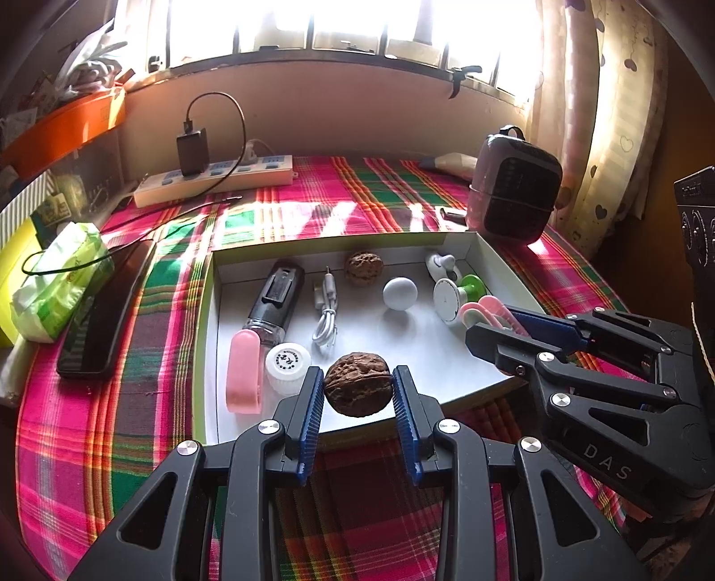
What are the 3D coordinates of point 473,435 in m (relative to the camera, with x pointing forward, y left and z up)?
(0.071, -0.035, -0.040)

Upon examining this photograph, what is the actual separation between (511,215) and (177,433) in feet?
1.21

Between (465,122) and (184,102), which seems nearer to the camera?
(184,102)

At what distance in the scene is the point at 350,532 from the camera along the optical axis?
0.344 feet

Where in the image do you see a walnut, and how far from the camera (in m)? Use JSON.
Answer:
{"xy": [358, 389], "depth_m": 0.107}

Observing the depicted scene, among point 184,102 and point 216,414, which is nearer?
point 216,414

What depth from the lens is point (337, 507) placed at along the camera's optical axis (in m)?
0.11

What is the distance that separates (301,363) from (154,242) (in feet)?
0.70

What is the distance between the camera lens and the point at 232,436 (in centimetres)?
13.0

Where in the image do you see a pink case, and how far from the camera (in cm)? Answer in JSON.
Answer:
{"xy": [244, 371], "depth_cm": 13.6}

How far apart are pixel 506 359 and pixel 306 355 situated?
106 millimetres

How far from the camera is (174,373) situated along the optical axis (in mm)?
151

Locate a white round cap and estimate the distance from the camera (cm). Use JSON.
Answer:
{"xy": [287, 360], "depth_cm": 14.9}

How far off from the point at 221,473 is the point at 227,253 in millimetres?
166

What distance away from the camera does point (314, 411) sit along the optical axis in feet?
0.30

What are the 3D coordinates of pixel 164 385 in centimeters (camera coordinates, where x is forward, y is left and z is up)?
(14.4, 12.7, -5.4)

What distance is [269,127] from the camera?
419mm

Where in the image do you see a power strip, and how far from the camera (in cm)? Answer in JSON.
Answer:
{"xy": [215, 183], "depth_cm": 31.9}

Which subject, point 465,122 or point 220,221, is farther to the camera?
point 465,122

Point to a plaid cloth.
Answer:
(111, 447)

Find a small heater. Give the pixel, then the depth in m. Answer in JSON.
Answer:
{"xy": [514, 192], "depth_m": 0.254}

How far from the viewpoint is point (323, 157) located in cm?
45.5

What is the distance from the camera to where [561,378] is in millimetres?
80
